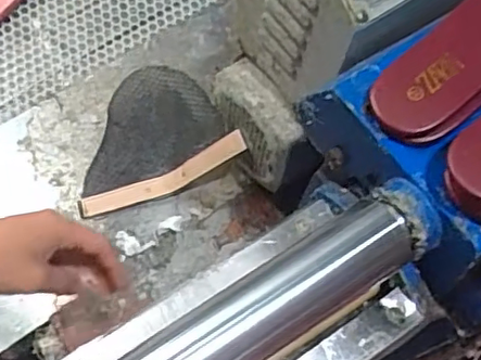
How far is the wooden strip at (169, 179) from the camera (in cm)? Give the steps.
Opposite edges: (81, 216), (245, 143)
Physical size ≈ 21.4 cm
Size in pixels = √((245 - 81)² + (216 - 143)²) = 180 px
Focal length ≈ 640 px
Distance = focal length × physical size / size in pixels = 640 × 21.4 / 180 = 76.1 cm
